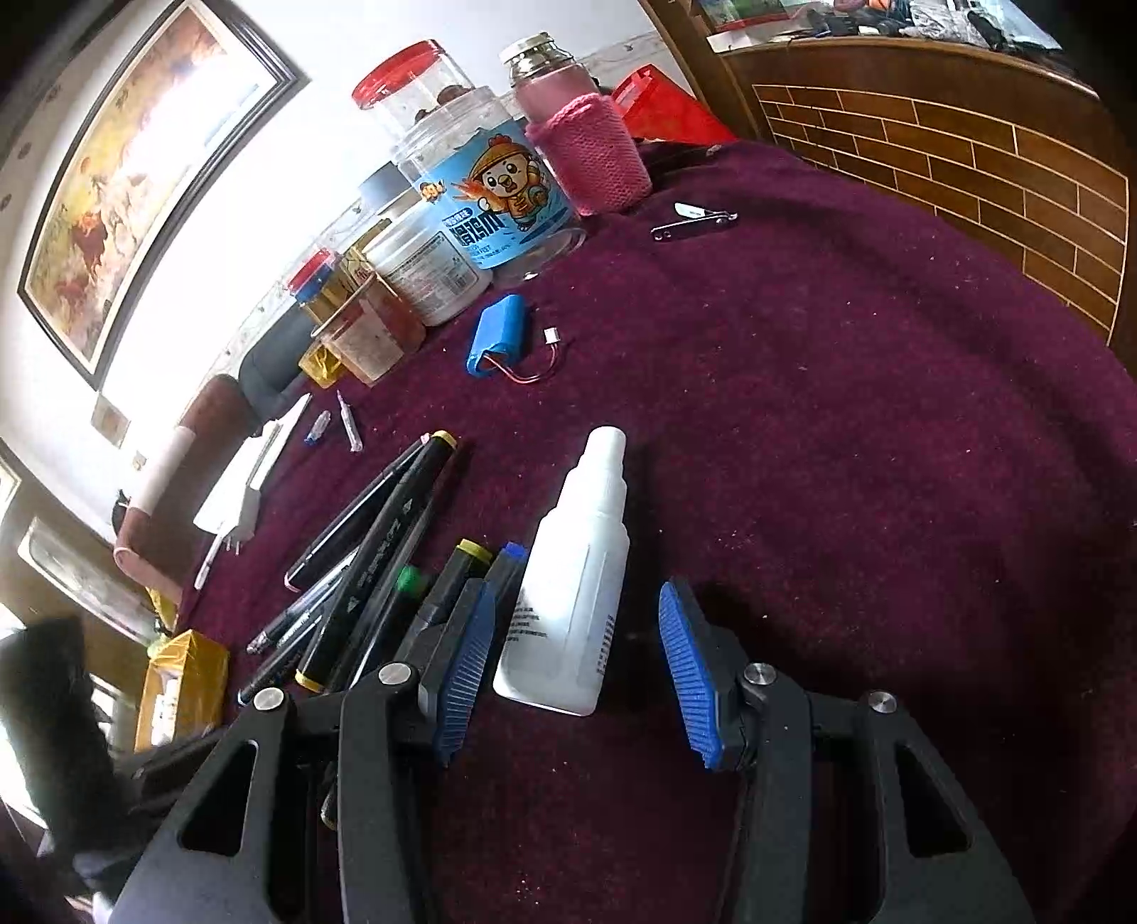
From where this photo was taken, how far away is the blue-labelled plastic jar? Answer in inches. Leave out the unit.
10.8
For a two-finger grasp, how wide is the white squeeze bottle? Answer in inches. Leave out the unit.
1.1
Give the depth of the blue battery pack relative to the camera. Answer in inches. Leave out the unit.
10.3
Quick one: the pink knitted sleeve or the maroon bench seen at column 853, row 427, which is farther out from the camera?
pink knitted sleeve
